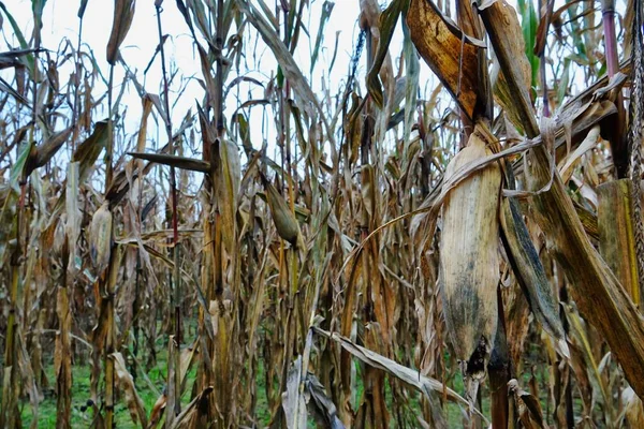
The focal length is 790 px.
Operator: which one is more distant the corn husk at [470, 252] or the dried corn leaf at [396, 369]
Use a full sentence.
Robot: When the corn husk at [470, 252] and the dried corn leaf at [396, 369] are compared by camera distance, the farther is the dried corn leaf.
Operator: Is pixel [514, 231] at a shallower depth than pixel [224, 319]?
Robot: yes
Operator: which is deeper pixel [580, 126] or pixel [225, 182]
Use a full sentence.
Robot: Looking at pixel [580, 126] and pixel [225, 182], the one further back is pixel [225, 182].
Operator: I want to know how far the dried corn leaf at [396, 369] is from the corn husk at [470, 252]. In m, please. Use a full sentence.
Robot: The corn husk at [470, 252] lies at a distance from the dried corn leaf at [396, 369] of about 0.45 m.
